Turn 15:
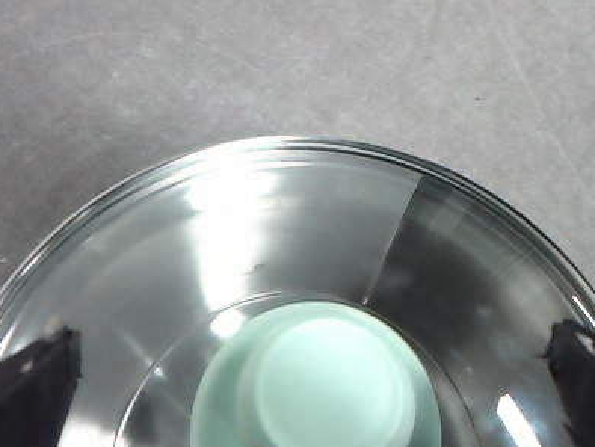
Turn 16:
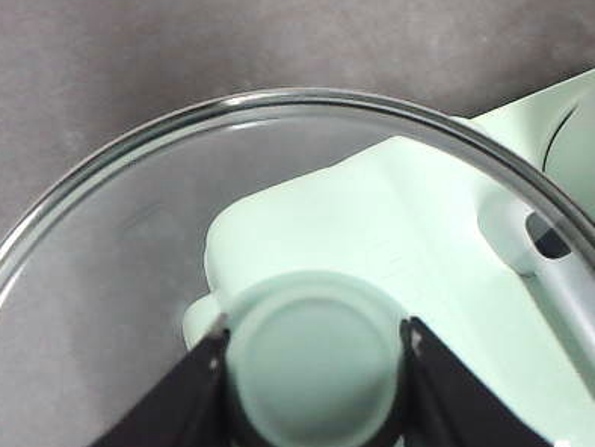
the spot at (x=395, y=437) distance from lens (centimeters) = 10.6
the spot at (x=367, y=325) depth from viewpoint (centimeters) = 11.0
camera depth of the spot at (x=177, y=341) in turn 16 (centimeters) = 40.7
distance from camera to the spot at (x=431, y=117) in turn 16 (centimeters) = 17.4
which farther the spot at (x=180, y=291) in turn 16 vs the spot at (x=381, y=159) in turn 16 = spot at (x=180, y=291) in turn 16
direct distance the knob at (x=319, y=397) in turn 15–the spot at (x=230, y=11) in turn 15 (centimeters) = 32.3
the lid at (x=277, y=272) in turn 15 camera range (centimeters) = 21.1
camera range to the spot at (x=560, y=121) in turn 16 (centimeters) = 39.7
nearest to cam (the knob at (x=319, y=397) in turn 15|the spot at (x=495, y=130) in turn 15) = knob at (x=319, y=397) in turn 15
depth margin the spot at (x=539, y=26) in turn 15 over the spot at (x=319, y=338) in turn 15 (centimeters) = 28.4
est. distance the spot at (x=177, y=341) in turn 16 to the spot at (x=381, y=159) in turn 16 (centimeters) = 16.1
